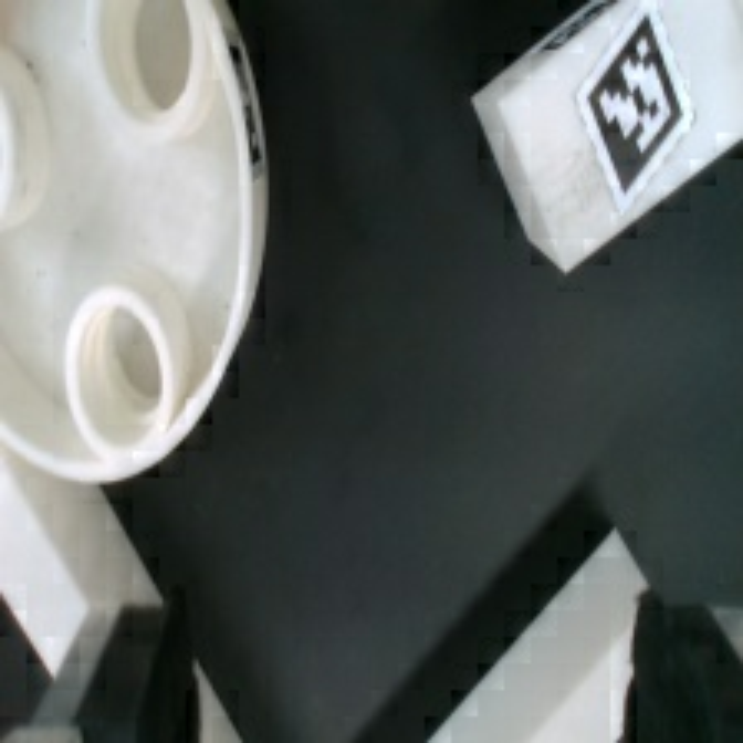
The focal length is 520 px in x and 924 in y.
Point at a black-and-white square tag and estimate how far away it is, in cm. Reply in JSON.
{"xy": [635, 107], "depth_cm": 15.0}
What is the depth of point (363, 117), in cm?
18.0
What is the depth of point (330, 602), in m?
0.209
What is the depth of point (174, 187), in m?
0.171
